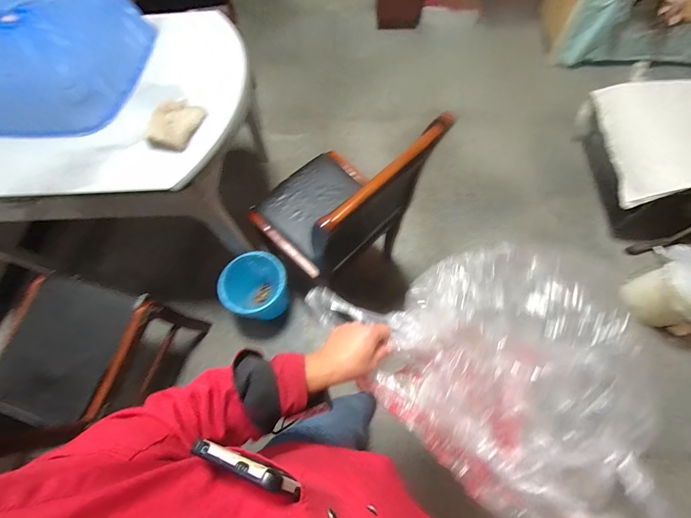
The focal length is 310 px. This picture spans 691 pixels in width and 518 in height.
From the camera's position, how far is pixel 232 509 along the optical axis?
0.718 feet

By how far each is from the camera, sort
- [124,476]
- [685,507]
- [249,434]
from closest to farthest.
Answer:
[124,476]
[249,434]
[685,507]

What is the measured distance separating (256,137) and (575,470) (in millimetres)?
1862

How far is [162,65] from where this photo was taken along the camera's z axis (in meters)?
1.142

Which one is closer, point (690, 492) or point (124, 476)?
point (124, 476)

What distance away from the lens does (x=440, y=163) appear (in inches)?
78.74

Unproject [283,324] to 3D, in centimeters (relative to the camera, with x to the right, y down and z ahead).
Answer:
(-32.4, 34.1, 161.0)

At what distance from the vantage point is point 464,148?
6.420ft

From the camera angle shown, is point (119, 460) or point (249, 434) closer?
point (119, 460)

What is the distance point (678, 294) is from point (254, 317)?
1.681 meters

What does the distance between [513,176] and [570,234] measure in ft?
1.466

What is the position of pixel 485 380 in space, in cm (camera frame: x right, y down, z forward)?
(18.2, 15.8, 40.4)

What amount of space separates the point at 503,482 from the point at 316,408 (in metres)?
0.256

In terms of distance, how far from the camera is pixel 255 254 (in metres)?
1.311

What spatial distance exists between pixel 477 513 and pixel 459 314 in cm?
123.2

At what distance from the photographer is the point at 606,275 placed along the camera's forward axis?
161.1 cm

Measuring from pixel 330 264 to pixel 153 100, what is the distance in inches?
34.32

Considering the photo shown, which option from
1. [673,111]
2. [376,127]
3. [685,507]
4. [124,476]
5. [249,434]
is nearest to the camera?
[124,476]

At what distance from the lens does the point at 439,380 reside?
418mm

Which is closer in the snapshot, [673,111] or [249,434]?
[249,434]

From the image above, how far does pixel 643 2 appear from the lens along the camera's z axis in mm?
1781

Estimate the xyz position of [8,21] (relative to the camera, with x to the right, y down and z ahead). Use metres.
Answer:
(-0.942, -0.664, 0.868)

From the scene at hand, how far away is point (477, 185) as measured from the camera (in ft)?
6.323
